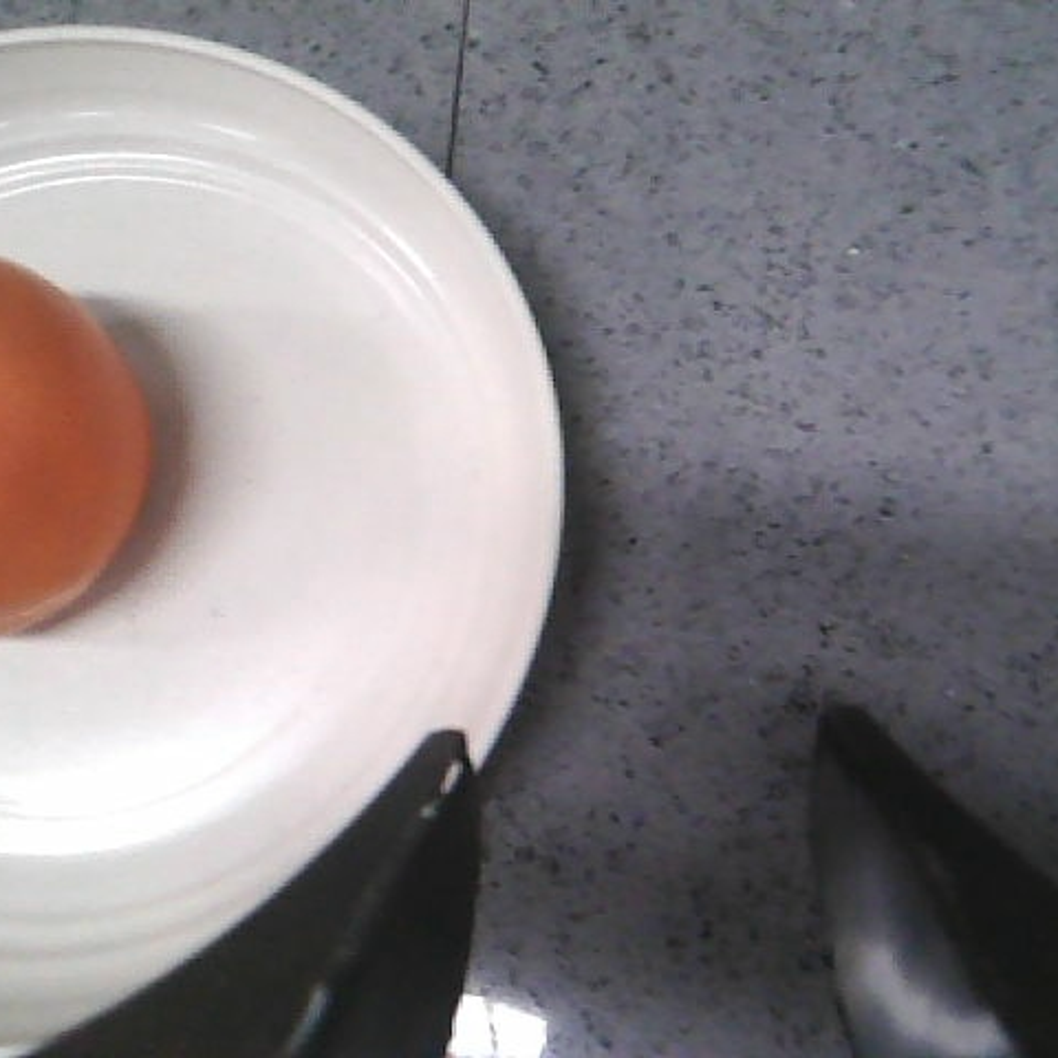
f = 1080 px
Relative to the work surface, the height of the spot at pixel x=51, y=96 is 1.6 centimeters.
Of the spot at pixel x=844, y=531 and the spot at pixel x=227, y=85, the spot at pixel x=227, y=85 is higher.
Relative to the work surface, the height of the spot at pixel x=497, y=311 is 2.3 centimeters.
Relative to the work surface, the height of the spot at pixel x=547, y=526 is 2.6 centimeters.
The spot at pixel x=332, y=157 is 1.7 centimeters above the work surface.
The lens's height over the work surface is 22.7 centimeters.
